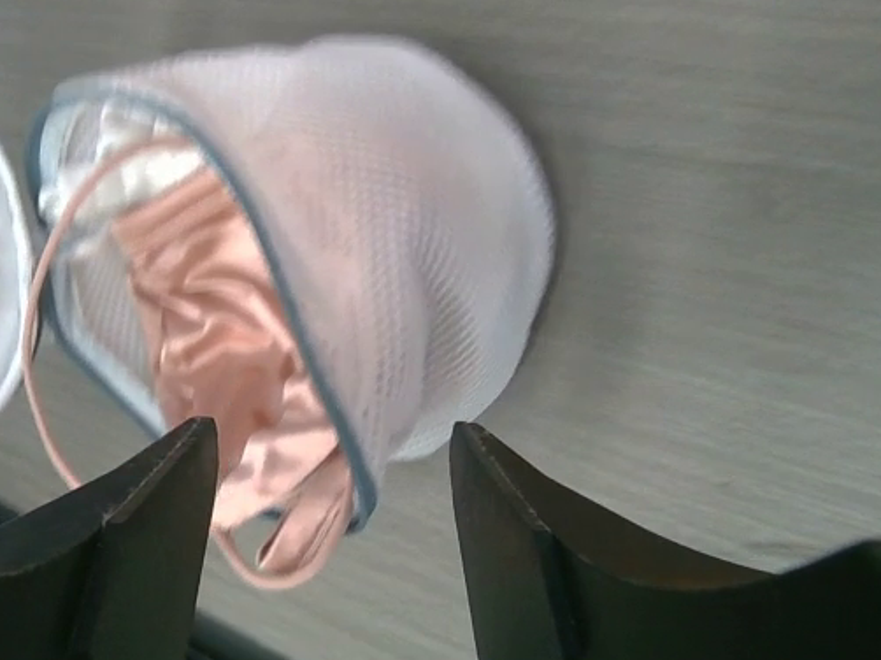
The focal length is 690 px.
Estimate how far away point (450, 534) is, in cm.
31.5
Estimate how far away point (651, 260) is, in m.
0.27
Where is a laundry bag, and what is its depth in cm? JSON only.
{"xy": [299, 251], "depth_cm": 19.0}
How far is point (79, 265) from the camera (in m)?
0.27
